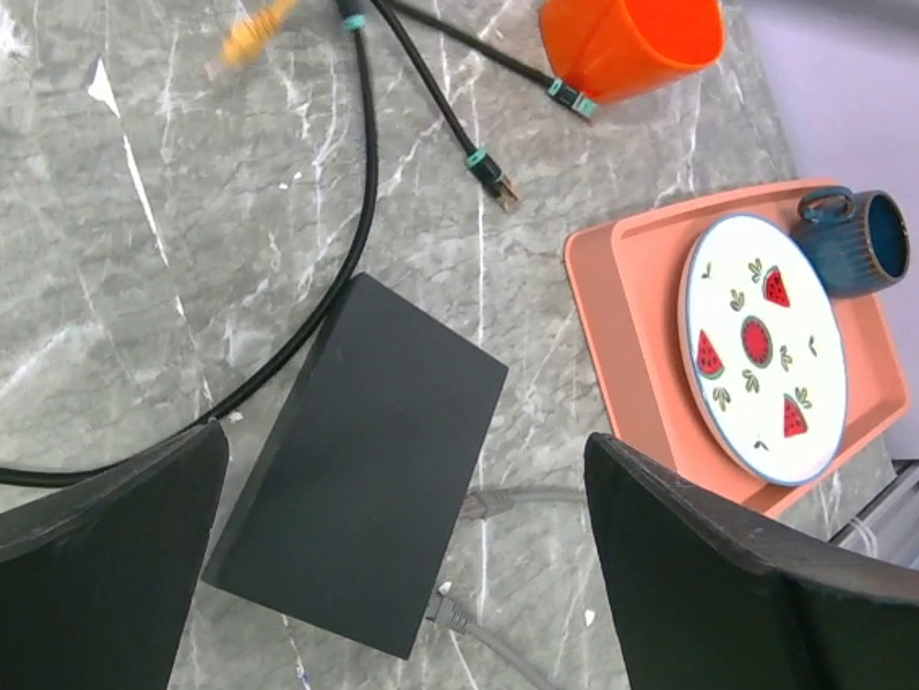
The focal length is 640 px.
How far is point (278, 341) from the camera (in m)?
0.313
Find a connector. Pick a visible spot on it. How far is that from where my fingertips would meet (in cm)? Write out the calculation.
Where the fingertips would meet: pixel (402, 443), depth ≈ 14.9 cm
Connector: pixel (483, 168), depth ≈ 39.0 cm
Forward = object depth − fingertip depth = 39.0 − 14.9 = 24.1 cm
Right of the fingertips ≈ 4.0 cm
Down from the fingertips ≈ -14.0 cm
Total distance = √(forward² + right² + down²) = √(24.1² + 4.0² + (-14.0)²) = 28.2 cm
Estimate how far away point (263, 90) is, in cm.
33.1
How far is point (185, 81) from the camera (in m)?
0.310
